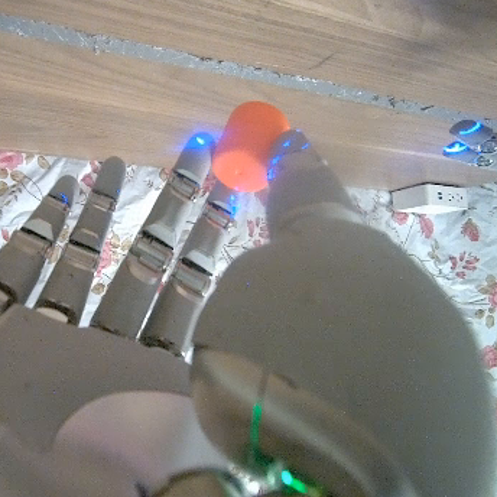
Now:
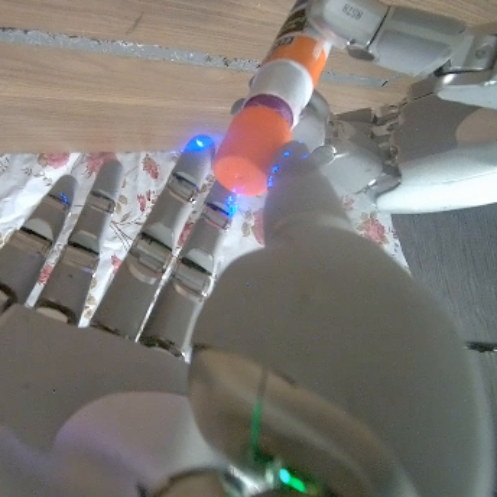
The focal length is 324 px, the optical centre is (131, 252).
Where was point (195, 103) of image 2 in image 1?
[336, 138]
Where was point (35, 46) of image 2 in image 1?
[218, 75]
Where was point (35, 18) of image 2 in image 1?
[234, 50]
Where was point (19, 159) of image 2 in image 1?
[143, 171]
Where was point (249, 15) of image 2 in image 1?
[442, 59]
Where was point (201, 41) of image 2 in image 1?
[377, 81]
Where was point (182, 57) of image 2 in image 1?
[350, 94]
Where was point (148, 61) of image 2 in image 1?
[313, 95]
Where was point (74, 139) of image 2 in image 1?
hidden
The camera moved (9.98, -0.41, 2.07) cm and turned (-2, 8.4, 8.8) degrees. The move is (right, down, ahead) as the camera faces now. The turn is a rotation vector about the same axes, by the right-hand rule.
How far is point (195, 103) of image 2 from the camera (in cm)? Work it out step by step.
Match in image 1: (336, 138)
Lens distortion: small, but non-square pixels can throw off triangulation
Depth by eye ≈ 46.4 cm
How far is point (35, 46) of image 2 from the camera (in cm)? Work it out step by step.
Match in image 1: (218, 75)
Lens distortion: small, but non-square pixels can throw off triangulation
Depth by eye ≈ 29.7 cm
